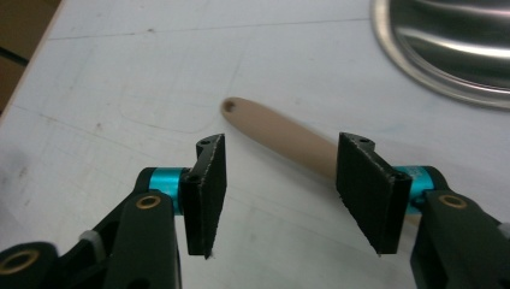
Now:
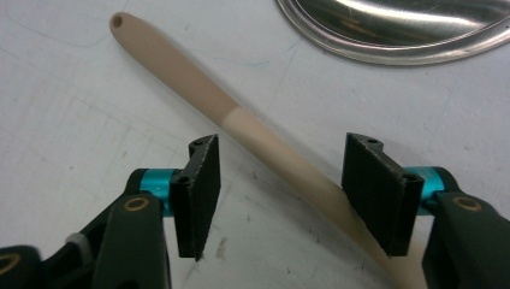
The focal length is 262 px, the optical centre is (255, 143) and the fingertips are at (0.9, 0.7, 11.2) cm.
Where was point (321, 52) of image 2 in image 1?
[467, 106]
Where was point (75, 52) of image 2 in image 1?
[184, 138]
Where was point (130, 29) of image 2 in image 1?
[244, 111]
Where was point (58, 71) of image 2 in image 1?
[170, 158]
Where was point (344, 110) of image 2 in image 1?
out of view
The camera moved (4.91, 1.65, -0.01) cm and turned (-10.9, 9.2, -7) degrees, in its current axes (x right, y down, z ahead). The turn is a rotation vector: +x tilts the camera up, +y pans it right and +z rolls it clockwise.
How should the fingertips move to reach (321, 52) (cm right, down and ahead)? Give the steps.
Match in image 1: (467, 106)
Lens distortion: small
With the camera's turn undone = (467, 106) rotated by (10.9, -9.2, 7) degrees = (416, 82)
Shift in x = 416 - 321 = 95 px
Pixels from centre = 416 - 255 = 161 px
Depth = (focal length × move right - pixels from centre × move ahead) / shift = (262 × 4.91 - 161 × (-0.01)) / 95 = (1286.42 - (-1.61)) / 95 = 1288.03 / 95 = 13.6 cm
Right of the camera = (x - centre x) × depth / focal length = (321 - 255) × 13.6 / 262 = 3.4 cm
Down from the camera = (y - centre y) × depth / focal length = (52 - 143) × 13.6 / 262 = -4.7 cm
From the fingertips = (right, down, depth) - fingertips = (3.4, -4.7, 13.6) - (0.9, 0.7, 11.2) = (2.5, -5.4, 2.4) cm
Between the fingers? no
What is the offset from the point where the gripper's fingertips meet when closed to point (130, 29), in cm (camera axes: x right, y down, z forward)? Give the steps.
Match in image 1: (244, 111)
Lens distortion: small
With the camera's turn undone = (244, 111) rotated by (10.9, -9.2, 7) degrees = (207, 54)
Shift in x = 207 - 130 = 77 px
Pixels from centre = 207 - 255 = -48 px
Depth = (focal length × move right - pixels from centre × move ahead) / shift = (262 × 4.91 - (-48) × (-0.01)) / 77 = (1286.42 - 0.48) / 77 = 1285.94 / 77 = 16.7 cm
Right of the camera = (x - centre x) × depth / focal length = (130 - 255) × 16.7 / 262 = -8.0 cm
Down from the camera = (y - centre y) × depth / focal length = (29 - 143) × 16.7 / 262 = -7.3 cm
From the fingertips = (right, down, depth) - fingertips = (-8.0, -7.3, 16.7) - (0.9, 0.7, 11.2) = (-8.9, -8.0, 5.5) cm
Between the fingers? no
